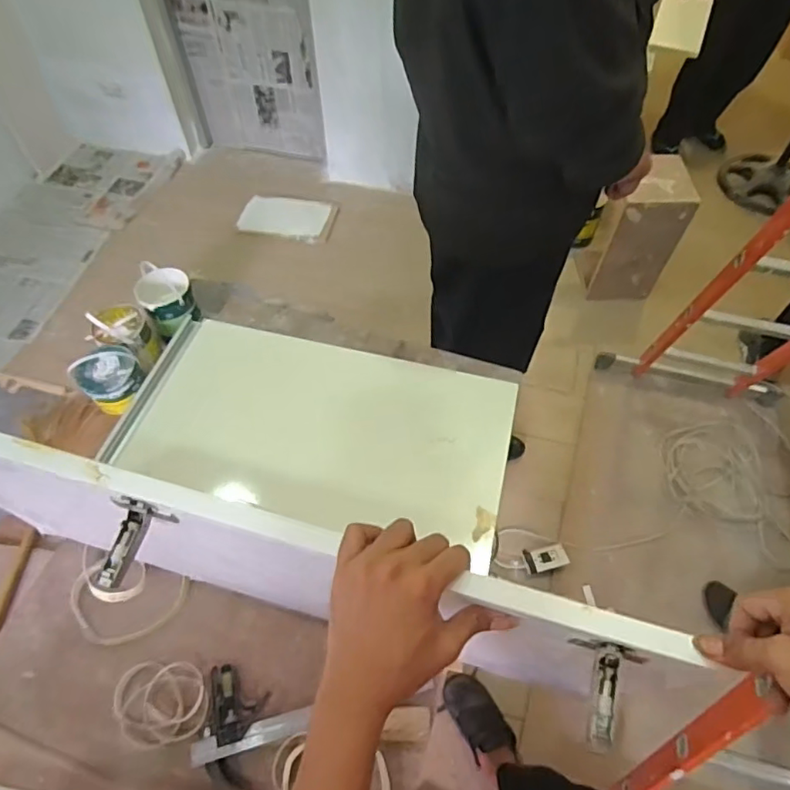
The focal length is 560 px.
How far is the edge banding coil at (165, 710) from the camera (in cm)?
73.6
